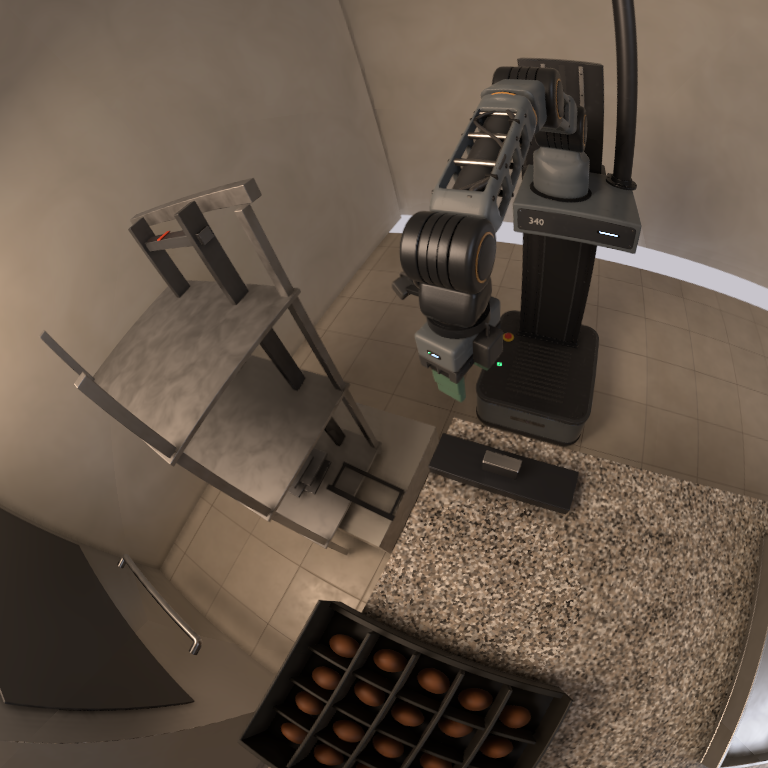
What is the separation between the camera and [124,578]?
1.009m

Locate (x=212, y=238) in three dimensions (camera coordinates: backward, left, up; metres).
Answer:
(-0.632, 0.361, 0.306)

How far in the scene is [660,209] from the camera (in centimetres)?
161.0

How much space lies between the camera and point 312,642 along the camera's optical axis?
430 mm

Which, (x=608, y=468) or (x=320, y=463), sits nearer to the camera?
(x=608, y=468)

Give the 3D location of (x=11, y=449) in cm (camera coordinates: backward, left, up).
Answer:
(-70.3, 130.2, -22.9)

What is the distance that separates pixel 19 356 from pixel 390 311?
73.31 inches

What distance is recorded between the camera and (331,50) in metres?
1.435

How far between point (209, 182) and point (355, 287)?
1223mm

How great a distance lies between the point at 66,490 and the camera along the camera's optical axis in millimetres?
922

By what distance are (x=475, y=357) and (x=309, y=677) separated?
54.3 cm

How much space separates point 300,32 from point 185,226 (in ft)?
5.791

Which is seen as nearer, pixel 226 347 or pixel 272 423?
pixel 226 347

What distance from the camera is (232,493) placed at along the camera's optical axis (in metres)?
0.678

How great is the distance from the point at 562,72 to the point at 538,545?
105.4cm

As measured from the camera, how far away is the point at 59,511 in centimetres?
89.0

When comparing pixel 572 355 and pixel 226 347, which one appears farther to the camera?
pixel 572 355

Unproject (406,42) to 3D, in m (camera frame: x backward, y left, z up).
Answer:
(-1.472, -0.144, 2.186)

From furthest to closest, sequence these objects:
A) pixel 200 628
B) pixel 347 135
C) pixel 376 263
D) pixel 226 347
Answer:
pixel 376 263 > pixel 347 135 > pixel 200 628 > pixel 226 347

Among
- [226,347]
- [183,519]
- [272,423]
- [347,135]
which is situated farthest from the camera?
[347,135]

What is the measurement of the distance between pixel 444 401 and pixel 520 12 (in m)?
2.288

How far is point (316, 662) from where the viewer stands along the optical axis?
428mm

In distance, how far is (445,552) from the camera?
20.11 inches
